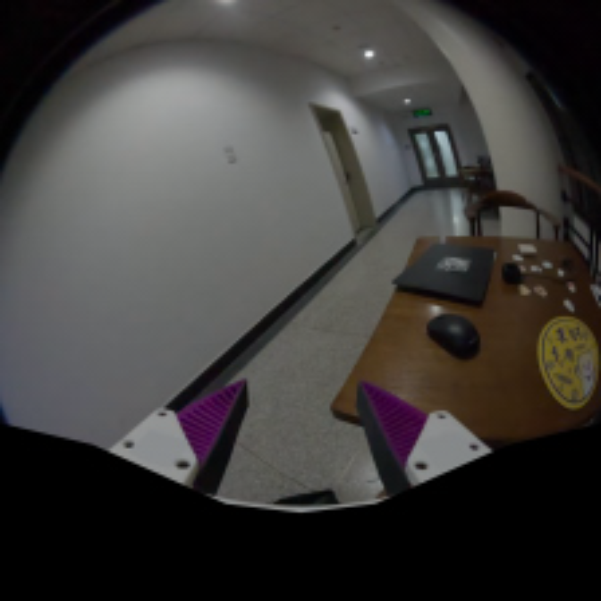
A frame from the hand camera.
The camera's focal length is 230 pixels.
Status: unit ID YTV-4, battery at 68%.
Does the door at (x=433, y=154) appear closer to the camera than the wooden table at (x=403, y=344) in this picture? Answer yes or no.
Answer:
No.
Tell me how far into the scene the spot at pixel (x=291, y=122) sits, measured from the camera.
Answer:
2.02 meters.
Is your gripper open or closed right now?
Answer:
My gripper is open.
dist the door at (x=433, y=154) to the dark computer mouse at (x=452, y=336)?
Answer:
7.29 meters.
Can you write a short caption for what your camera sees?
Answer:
A wooden table with a few items on it stands in a white-walled corridor.
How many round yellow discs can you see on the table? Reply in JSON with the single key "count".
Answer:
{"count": 1}
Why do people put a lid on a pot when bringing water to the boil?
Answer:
A lid traps heat and steam, so the water boils sooner.
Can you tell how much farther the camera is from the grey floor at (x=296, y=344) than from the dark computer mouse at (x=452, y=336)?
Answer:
1.47 meters.
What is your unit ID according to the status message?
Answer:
My unit ID is YTV-4.
